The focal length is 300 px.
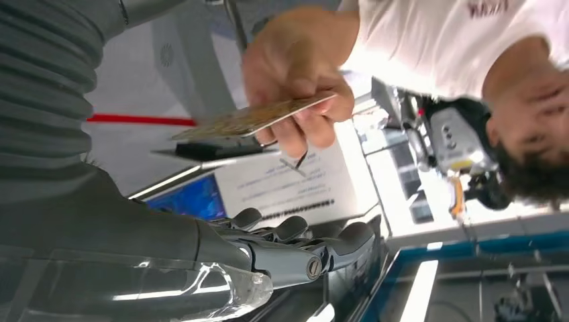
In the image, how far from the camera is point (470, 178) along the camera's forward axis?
1779 mm

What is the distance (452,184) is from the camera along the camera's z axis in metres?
1.850
